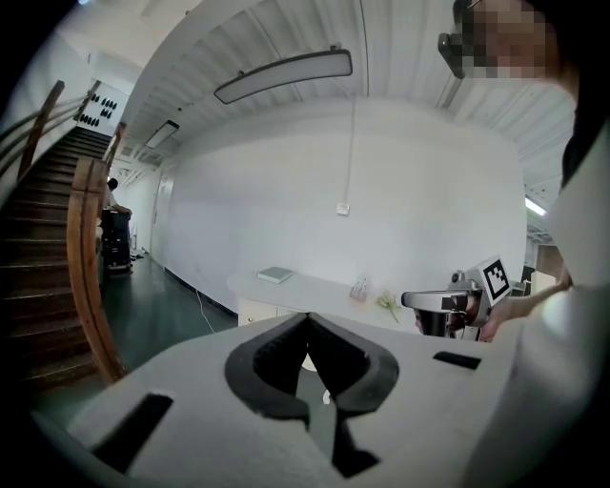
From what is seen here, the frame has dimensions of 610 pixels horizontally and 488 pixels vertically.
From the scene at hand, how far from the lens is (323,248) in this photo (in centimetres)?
115.4

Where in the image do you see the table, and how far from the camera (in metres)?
[305, 285], 0.944 metres

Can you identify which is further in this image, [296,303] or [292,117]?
[292,117]

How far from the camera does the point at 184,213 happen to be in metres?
1.833

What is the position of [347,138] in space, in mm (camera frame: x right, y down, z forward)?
(369, -925, 1091)

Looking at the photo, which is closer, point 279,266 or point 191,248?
point 279,266

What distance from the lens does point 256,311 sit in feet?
2.389

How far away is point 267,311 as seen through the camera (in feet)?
2.384

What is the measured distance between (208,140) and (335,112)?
1.937 meters

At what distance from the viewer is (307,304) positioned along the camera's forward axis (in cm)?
68.3

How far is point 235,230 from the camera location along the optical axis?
144.9cm

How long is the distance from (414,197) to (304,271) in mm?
1072

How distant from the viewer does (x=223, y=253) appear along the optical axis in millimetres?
1513

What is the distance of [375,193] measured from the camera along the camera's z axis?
1033mm

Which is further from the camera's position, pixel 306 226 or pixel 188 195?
pixel 188 195

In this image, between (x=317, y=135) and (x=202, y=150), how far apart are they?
188.9 centimetres

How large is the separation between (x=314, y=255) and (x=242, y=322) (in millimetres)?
717

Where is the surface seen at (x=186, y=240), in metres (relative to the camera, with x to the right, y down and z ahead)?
(-1.797, -0.026, 1.798)
